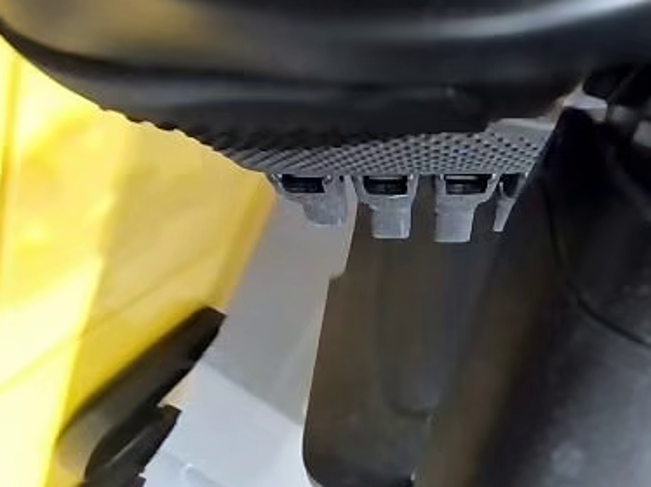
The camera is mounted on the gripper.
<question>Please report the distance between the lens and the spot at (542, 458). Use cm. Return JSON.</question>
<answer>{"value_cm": 6.8}</answer>
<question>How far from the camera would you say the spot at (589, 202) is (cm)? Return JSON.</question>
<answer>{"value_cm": 5.7}</answer>
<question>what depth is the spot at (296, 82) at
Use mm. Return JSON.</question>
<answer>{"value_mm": 65}</answer>
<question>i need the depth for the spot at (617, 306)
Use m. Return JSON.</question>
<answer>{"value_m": 0.056}</answer>
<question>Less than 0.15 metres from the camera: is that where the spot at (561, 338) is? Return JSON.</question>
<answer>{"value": true}</answer>
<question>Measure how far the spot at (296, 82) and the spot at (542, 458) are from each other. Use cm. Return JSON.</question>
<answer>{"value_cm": 5.9}</answer>
